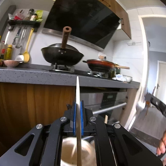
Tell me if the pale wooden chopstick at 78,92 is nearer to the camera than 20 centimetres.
yes
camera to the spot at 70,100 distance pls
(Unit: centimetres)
36 centimetres
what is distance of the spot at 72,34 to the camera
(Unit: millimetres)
783 millimetres
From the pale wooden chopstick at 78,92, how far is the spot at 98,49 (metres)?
1.09 metres
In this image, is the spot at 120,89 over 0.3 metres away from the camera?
yes
